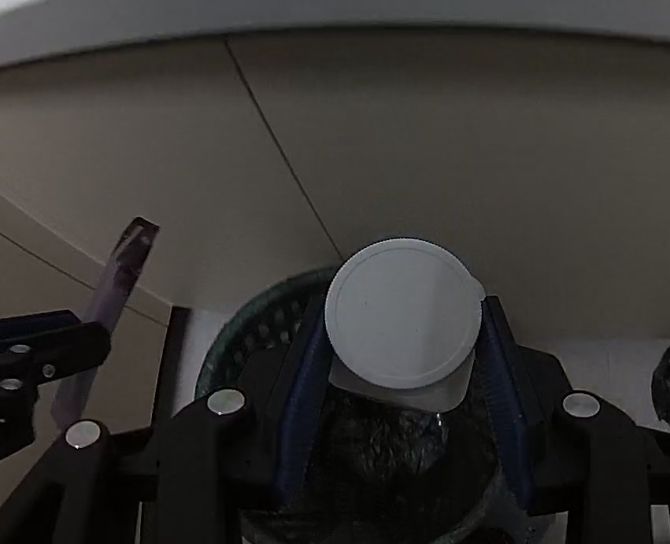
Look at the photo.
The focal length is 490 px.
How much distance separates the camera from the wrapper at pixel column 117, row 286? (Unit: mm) 193
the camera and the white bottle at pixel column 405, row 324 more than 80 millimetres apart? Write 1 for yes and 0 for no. 1
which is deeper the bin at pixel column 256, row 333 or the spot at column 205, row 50 bin at pixel column 256, row 333
